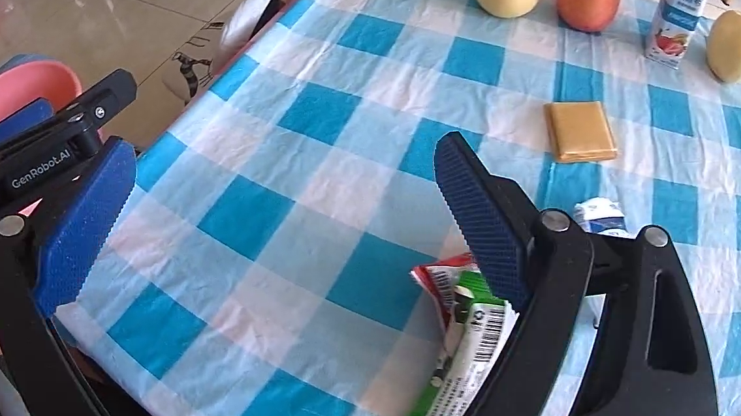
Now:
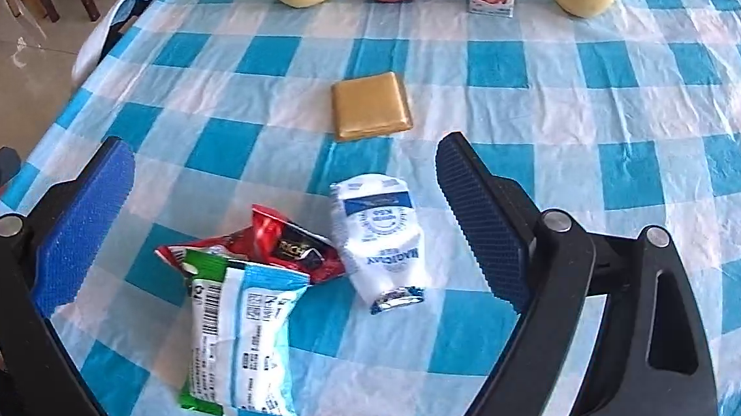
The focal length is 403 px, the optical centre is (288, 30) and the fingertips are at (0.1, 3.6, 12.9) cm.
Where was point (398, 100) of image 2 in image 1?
[606, 130]
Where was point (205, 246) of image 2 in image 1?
[461, 264]
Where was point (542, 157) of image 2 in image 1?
[703, 199]
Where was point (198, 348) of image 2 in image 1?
[461, 378]
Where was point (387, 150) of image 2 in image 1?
[598, 176]
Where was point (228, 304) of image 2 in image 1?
[507, 329]
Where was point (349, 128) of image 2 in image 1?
[569, 151]
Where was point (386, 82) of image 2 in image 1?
[594, 110]
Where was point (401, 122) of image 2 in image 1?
[611, 152]
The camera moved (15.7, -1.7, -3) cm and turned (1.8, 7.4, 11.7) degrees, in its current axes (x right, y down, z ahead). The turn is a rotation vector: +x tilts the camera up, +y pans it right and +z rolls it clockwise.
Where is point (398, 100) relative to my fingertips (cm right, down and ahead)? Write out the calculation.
In image 1: (606, 130)
Lens distortion: too large to triangulate
Depth ≈ 31.2 cm
Right of the camera ≈ 8.8 cm
Down from the camera ≈ 5.6 cm
Offset = (right, down, depth) - fingertips = (8.8, 5.6, 31.2) - (0.1, 3.6, 12.9) = (8.7, 2.0, 18.3) cm
Would the fingertips close on that exact spot? no
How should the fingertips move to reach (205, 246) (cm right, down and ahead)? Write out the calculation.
In image 1: (461, 264)
Lens distortion: too large to triangulate
Depth ≈ 23.3 cm
Right of the camera ≈ -5.4 cm
Down from the camera ≈ 14.1 cm
Offset = (right, down, depth) - fingertips = (-5.4, 14.1, 23.3) - (0.1, 3.6, 12.9) = (-5.5, 10.5, 10.4) cm
Would the fingertips close on that exact spot? no
